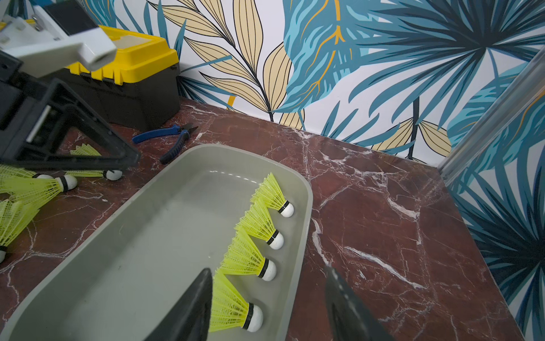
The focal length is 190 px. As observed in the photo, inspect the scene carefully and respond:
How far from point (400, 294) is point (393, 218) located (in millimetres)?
142

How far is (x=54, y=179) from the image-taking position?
13.25 inches

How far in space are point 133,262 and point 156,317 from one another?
0.274ft

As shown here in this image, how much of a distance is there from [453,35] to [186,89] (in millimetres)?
733

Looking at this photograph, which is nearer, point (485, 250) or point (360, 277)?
point (360, 277)

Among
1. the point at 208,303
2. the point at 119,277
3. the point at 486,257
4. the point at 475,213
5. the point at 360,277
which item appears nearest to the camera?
the point at 208,303

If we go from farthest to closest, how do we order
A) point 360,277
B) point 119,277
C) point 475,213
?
point 475,213
point 360,277
point 119,277

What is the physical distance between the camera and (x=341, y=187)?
0.441 meters

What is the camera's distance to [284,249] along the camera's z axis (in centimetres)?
31.7

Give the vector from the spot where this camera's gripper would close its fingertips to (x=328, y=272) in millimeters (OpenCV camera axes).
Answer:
(28, -4, -3)

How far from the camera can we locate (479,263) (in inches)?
13.61

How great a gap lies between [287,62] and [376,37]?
21.7cm

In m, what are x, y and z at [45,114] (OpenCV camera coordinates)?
(-0.165, -0.037, 0.141)

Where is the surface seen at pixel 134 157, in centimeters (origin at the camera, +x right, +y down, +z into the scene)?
(-13.5, -1.0, 19.4)

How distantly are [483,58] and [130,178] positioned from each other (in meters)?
0.789

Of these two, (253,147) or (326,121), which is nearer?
(253,147)

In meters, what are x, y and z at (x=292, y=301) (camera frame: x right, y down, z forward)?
(0.028, 0.141, 0.217)

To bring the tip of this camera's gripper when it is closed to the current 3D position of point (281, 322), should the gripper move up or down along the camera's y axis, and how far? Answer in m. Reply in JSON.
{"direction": "down", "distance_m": 0.102}

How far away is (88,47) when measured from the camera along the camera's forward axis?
7.07 inches

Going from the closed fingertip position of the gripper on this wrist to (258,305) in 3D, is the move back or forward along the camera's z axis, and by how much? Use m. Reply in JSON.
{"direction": "forward", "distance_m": 0.167}

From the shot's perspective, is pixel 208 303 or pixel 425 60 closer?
pixel 208 303

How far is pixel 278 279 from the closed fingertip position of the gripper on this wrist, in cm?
21.6

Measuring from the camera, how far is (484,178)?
1.485 ft

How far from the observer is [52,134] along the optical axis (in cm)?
14.9

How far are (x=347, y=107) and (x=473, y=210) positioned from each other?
38.0 centimetres

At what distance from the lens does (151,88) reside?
447mm

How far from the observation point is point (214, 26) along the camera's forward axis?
53.3 cm
